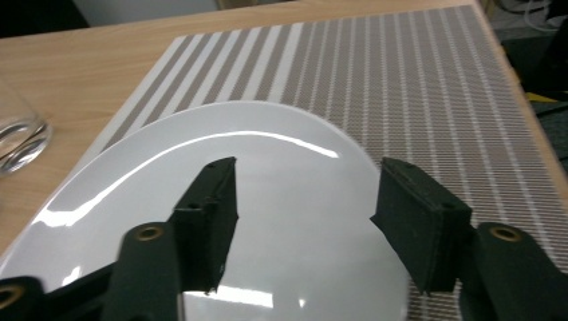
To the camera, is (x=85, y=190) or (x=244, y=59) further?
(x=244, y=59)

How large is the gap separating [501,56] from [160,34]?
345 millimetres

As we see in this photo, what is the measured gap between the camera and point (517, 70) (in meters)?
1.002

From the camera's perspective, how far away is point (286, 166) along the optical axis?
6.73 inches

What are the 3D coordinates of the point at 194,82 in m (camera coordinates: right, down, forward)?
(-0.080, -0.071, 0.263)

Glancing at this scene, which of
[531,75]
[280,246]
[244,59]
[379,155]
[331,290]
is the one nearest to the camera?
[331,290]

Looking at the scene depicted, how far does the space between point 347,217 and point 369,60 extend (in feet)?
0.480

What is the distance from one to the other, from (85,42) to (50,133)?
0.639 feet

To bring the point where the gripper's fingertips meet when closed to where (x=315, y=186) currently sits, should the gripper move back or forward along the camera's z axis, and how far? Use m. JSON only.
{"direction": "forward", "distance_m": 0.046}

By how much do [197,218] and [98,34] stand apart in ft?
1.436

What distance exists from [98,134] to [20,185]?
0.065 m

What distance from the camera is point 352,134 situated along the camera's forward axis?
7.33 inches

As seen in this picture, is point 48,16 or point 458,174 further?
point 48,16

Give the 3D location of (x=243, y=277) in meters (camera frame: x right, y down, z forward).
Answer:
(-0.019, 0.056, 0.138)

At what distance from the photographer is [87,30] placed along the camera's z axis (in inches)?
16.21

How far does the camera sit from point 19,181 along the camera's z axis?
0.224 m

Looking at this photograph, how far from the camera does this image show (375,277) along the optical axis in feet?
0.384

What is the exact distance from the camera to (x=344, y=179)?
0.152 m

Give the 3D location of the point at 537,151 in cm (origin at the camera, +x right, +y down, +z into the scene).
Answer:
(13.6, -0.4, 15.4)

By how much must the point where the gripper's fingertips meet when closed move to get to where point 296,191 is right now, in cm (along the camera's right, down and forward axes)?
(-0.1, 1.1, 4.8)

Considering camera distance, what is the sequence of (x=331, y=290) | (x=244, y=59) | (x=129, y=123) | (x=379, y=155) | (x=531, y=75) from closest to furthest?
(x=331, y=290)
(x=379, y=155)
(x=129, y=123)
(x=244, y=59)
(x=531, y=75)

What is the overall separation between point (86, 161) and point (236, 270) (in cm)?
16.2

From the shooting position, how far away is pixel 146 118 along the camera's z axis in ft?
0.796

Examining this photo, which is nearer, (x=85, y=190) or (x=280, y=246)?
(x=280, y=246)

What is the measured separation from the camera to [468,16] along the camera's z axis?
245mm

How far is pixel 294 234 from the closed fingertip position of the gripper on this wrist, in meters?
0.045

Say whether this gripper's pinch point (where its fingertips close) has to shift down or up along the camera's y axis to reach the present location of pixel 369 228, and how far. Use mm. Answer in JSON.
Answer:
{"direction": "down", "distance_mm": 24}
